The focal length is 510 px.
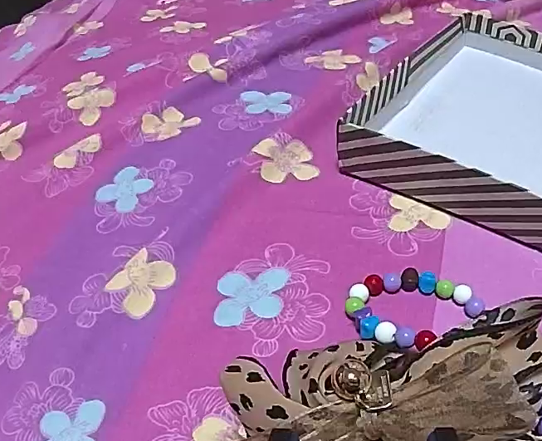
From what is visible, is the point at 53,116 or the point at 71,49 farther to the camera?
the point at 71,49

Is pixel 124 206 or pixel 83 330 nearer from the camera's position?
pixel 83 330

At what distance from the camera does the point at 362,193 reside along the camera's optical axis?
30.0cm

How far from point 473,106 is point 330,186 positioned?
140 millimetres

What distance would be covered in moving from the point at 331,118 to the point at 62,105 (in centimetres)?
21.6

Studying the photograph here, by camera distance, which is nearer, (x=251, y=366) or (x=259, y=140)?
(x=251, y=366)

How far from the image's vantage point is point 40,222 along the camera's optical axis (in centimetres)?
31.5

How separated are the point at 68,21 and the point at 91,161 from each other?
34.6 centimetres

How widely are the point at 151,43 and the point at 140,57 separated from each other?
0.100 feet

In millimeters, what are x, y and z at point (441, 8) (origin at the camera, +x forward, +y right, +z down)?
(515, 176, -243)

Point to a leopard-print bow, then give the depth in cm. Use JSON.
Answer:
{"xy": [391, 395], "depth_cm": 16.0}

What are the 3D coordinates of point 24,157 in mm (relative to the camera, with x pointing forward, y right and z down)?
(361, -191, -55)

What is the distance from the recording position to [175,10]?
0.564m

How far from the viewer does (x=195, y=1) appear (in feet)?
1.904

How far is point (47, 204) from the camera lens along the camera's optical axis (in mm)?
325

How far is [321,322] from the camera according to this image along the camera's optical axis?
23.8 cm

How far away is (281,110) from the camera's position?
0.377 meters

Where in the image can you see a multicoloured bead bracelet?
(407, 308)

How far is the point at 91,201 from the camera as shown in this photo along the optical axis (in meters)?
0.322
